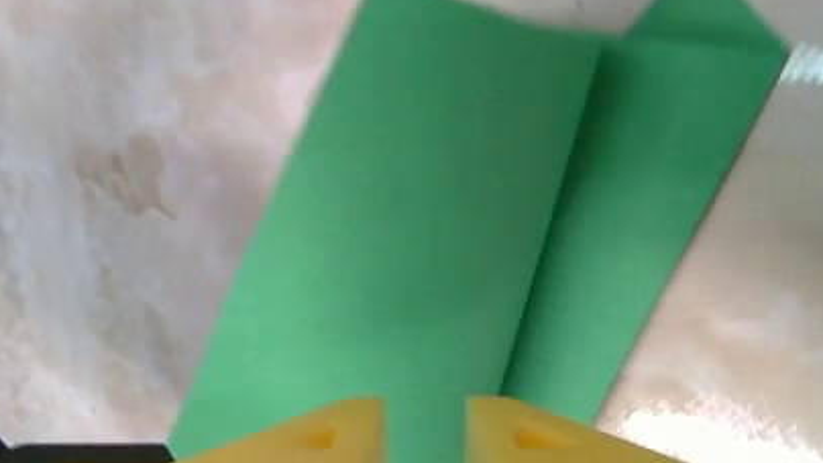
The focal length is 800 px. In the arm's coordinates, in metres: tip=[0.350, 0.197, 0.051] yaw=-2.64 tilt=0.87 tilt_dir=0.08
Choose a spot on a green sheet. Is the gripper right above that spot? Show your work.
Green sheet: pixel (500, 182)
Spot straight below the gripper: (636, 333)
Error right in the picture ≈ -0.009 m
Error up in the picture ≈ 0.025 m
Picture right, in the arm's axes = (cos(yaw), sin(yaw)) = (cos(-2.64), sin(-2.64)) = (-0.877, -0.481)
Picture up, in the arm's axes = (-sin(yaw), cos(yaw)) = (0.481, -0.877)
Move = error right × picture right + error up × picture up = -0.009 × (-0.877, -0.481) + 0.025 × (0.481, -0.877) = (0.020, -0.018) m
Target = tip + move = (0.350, 0.197) + (0.020, -0.018) = (0.370, 0.179) m
Distance to move = √(0.020² + (-0.018)²) = 0.027 m
Lined up (within 0.02 m)? 0.027 ≥ 0.02, so no
